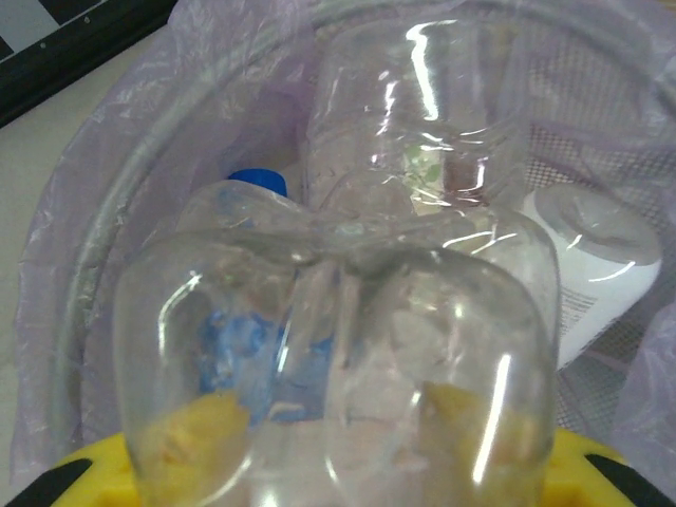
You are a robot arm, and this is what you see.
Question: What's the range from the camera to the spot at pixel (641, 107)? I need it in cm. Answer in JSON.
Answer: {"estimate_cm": 16.5}

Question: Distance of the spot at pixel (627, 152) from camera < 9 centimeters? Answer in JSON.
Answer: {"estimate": false}

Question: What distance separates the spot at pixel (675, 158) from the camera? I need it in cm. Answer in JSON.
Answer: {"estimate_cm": 16.8}

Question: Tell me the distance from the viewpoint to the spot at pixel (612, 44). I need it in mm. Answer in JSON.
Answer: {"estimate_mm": 155}

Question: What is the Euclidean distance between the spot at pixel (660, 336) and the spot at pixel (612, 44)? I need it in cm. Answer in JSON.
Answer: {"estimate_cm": 12.3}

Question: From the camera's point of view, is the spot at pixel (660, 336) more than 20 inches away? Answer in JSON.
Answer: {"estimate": false}

